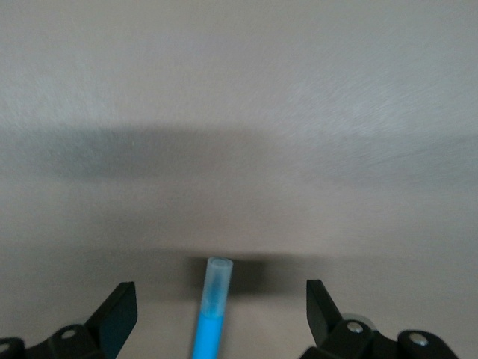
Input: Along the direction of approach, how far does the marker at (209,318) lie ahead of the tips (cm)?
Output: 0.7 centimeters
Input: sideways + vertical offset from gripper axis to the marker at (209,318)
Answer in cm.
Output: Left 0.8 centimeters, down 2.4 centimeters
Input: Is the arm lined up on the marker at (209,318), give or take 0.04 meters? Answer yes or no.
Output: Yes
